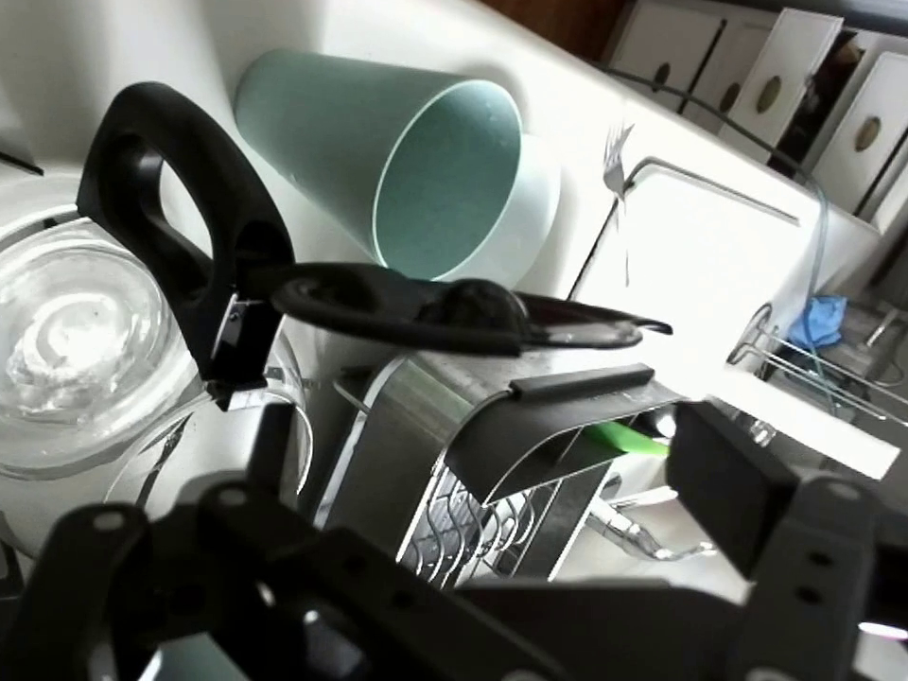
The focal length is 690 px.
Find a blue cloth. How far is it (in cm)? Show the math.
Location: (823, 315)
Endpoints: (812, 348), (821, 297)
Size in pixels = √((821 − 812)² + (348 − 297)²) = 52 px
Actual size ≈ 10.8 cm
Distance from the camera = focal length × actual size ÷ size in pixels = 690 × 10.8 ÷ 52 = 143.3 cm
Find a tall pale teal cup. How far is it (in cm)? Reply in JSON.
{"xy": [390, 140], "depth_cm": 26.3}
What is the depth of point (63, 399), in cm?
37.1
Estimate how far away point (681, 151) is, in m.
0.694
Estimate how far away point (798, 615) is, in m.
0.080
